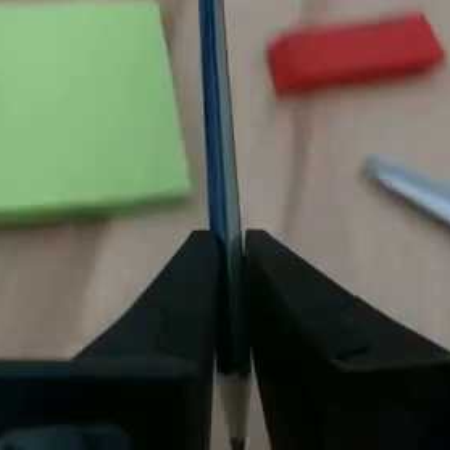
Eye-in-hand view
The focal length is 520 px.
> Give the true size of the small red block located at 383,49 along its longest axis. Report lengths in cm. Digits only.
4.9
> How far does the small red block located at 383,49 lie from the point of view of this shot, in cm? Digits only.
15.4
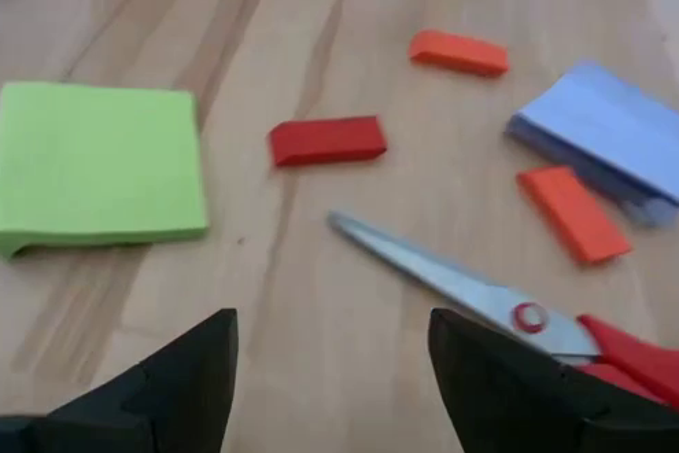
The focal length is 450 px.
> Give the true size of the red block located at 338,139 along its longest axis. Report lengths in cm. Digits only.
4.9
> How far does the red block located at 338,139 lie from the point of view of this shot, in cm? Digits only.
19.0
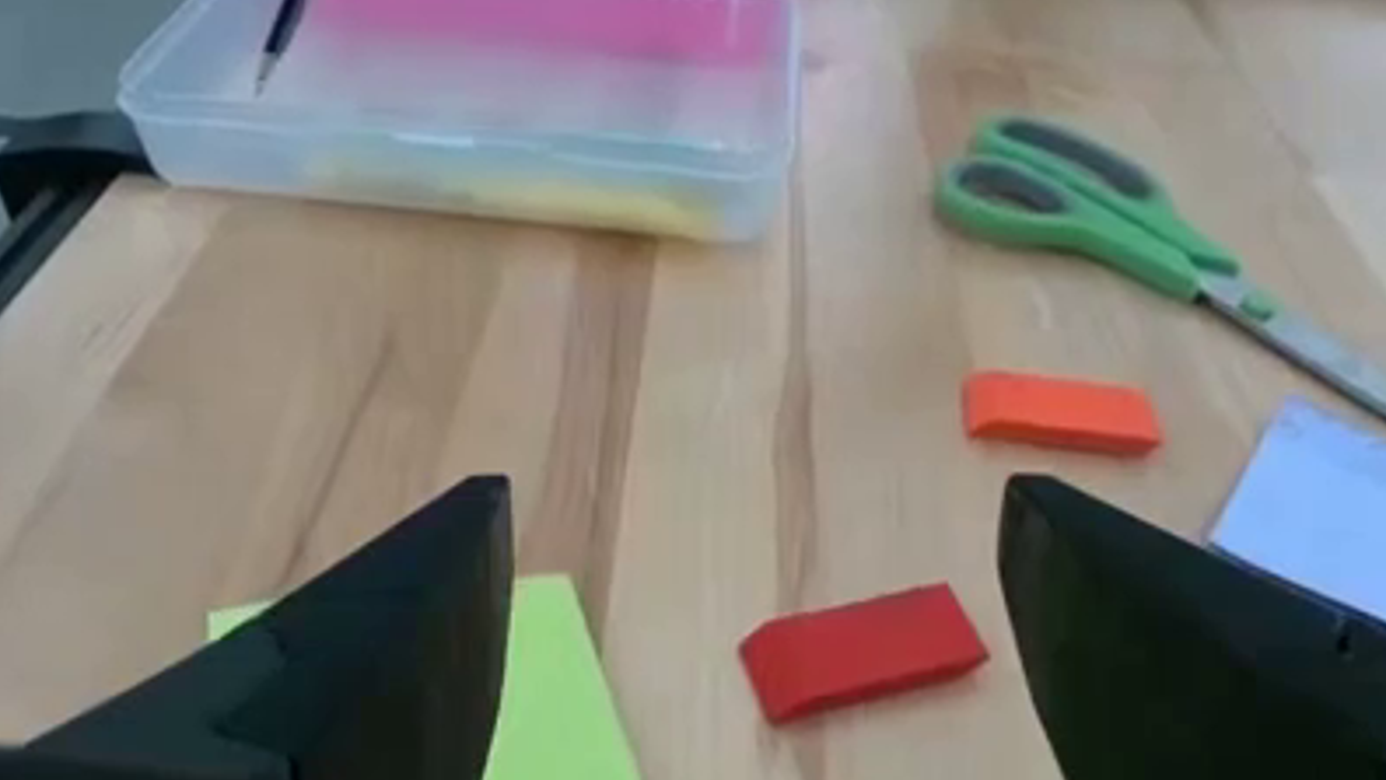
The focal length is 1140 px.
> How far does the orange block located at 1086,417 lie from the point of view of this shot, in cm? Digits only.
29.7
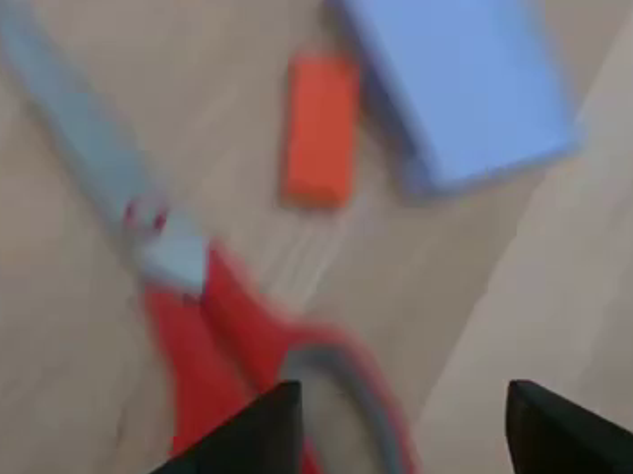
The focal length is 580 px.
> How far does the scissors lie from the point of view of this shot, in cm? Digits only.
15.7
